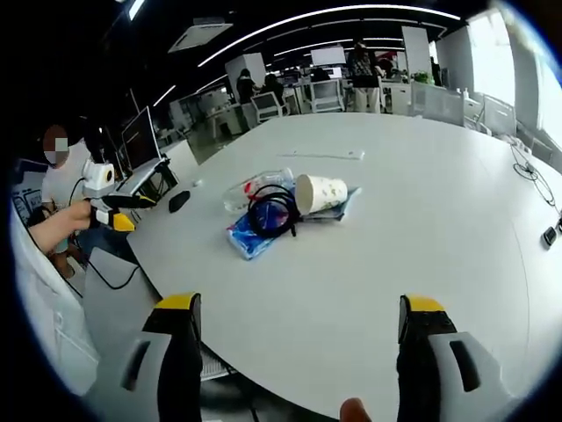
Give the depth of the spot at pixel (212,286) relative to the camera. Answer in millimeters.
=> Looks like 296 millimeters.
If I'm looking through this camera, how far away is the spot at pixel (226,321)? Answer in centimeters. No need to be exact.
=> Approximately 24 centimeters.
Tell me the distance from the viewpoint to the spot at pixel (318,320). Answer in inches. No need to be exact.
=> It's 9 inches away.
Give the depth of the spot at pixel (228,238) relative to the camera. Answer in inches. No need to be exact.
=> 15 inches.
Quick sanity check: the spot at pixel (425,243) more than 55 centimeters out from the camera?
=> no
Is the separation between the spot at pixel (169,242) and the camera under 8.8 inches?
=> no
